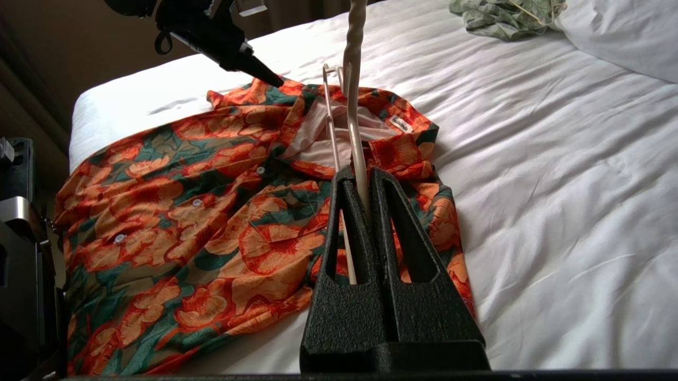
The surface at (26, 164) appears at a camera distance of 59.8 cm.
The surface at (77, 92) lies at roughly 139.2 cm from the camera.
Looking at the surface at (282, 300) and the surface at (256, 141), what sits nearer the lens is the surface at (282, 300).
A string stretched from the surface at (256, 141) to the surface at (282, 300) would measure 32.0 cm.
